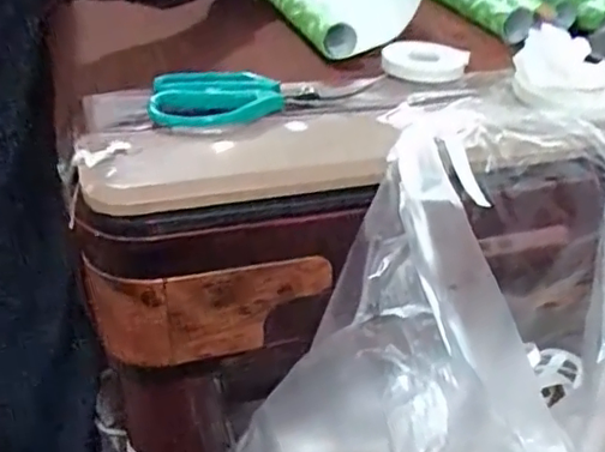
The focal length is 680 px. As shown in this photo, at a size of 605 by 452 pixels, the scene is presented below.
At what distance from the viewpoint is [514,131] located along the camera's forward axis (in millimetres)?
426

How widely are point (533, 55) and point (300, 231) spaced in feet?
0.695

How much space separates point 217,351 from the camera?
1.369ft

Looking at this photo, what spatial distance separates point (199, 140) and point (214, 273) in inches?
3.23

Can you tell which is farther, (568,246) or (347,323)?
(568,246)

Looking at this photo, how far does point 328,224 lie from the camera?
39.3 centimetres

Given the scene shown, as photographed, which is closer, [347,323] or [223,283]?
[347,323]

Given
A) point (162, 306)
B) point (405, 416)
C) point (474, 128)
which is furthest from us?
point (474, 128)

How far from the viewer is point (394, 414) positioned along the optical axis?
0.328 m

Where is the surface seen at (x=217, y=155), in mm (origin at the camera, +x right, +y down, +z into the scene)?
(-51, -42, 410)

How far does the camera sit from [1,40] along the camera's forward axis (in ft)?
3.193

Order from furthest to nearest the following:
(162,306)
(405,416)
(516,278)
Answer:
1. (516,278)
2. (162,306)
3. (405,416)

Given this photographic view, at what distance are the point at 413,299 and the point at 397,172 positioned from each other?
78 millimetres

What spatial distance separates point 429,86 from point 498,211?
0.106m

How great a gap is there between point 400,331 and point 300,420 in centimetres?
12.2

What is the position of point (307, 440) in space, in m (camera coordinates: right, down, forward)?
(0.003, 0.139, 0.427)

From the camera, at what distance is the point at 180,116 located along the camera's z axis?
16.55 inches

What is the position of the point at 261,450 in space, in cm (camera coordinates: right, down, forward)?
(-2.8, 15.4, 45.3)

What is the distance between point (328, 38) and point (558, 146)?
7.65 inches

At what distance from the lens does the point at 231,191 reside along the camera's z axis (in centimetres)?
37.6

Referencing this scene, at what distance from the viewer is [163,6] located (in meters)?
0.662

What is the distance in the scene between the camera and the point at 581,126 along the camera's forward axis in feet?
1.432

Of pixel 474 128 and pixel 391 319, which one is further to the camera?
pixel 474 128
